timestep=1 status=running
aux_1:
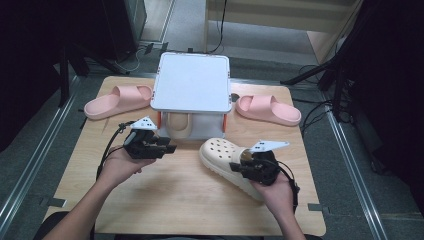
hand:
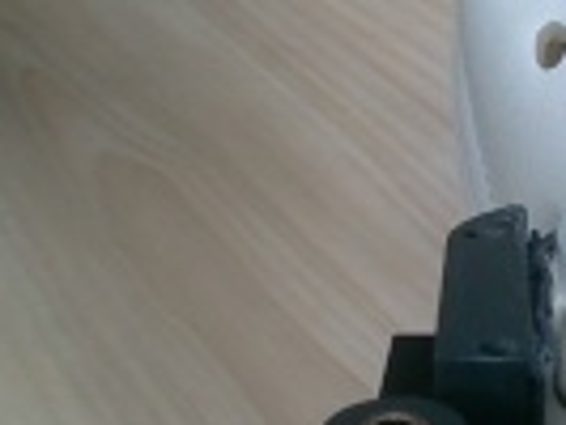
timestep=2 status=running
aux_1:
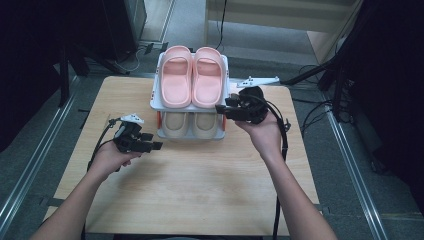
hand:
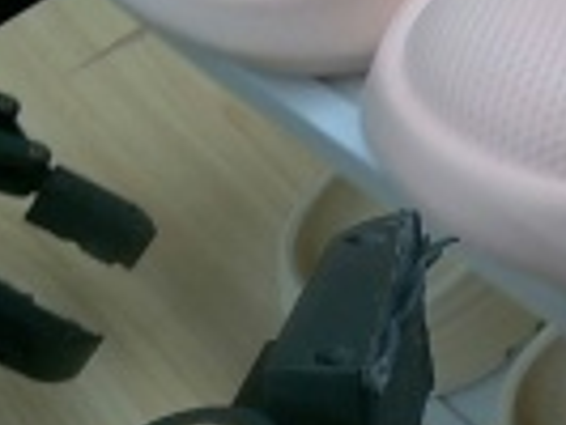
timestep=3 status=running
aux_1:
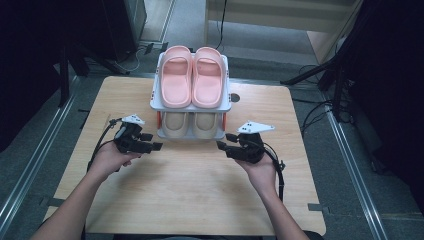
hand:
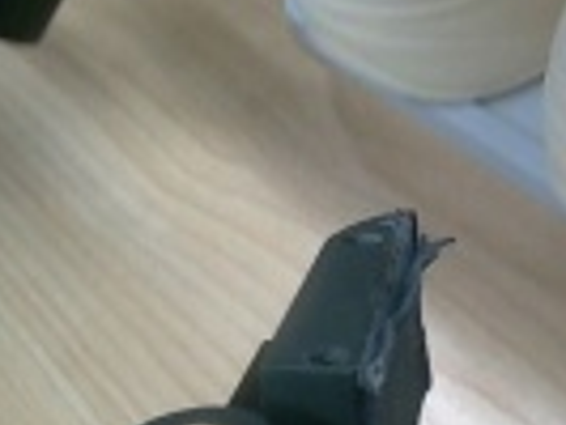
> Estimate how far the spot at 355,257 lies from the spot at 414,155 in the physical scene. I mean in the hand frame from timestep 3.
Around 18.9 centimetres.
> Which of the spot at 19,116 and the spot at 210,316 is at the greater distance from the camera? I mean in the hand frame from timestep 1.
The spot at 19,116.
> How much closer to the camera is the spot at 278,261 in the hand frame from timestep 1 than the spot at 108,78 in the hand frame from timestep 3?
9.4 centimetres.
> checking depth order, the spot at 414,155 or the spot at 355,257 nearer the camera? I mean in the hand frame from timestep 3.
The spot at 355,257.
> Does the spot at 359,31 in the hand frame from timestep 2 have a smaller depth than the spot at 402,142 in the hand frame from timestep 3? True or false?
True.
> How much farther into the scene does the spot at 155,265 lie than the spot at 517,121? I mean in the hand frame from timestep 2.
Around 27.8 centimetres.
